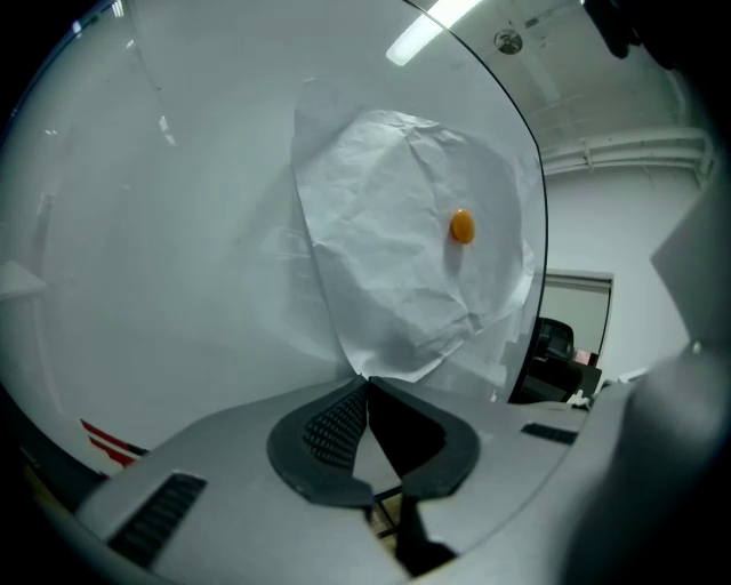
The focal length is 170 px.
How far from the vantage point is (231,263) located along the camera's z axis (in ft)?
0.23

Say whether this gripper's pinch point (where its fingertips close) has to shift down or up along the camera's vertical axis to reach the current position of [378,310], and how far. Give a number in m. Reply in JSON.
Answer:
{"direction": "up", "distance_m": 0.042}

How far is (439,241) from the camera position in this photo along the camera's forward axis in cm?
12.4

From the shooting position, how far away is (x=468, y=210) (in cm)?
13.8

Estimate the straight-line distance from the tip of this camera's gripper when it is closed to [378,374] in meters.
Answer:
0.007

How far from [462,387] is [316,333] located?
0.19 m

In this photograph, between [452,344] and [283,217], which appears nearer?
[283,217]

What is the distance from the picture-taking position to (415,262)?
115 mm

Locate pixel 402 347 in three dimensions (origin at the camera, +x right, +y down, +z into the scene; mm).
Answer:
(27, 40, 119)

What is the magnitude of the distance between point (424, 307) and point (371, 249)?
0.06 meters

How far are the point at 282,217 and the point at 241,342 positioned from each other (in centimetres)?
6.7

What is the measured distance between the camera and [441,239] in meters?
0.12

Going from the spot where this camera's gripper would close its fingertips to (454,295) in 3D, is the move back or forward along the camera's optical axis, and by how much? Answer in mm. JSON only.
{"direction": "forward", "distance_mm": 29}

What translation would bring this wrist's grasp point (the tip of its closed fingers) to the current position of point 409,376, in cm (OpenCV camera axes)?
(2.8, 1.4, 1.7)

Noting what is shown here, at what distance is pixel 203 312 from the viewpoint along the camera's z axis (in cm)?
6.7

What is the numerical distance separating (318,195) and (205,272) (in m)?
0.07

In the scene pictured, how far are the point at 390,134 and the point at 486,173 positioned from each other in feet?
0.43

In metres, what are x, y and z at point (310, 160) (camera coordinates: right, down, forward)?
(-0.030, -0.071, 0.078)

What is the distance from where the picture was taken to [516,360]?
0.28m

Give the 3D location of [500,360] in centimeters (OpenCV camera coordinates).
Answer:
(22.2, 11.2, 22.8)

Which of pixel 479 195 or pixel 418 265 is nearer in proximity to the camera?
pixel 418 265

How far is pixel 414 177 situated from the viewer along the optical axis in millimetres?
107

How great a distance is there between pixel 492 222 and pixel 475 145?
0.292ft

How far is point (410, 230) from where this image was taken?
11.0 cm

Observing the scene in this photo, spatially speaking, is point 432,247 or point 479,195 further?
point 479,195

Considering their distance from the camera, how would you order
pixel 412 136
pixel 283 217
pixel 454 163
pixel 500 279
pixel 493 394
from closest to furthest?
1. pixel 283 217
2. pixel 412 136
3. pixel 454 163
4. pixel 500 279
5. pixel 493 394

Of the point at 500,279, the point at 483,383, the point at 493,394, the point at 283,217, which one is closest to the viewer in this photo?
the point at 283,217
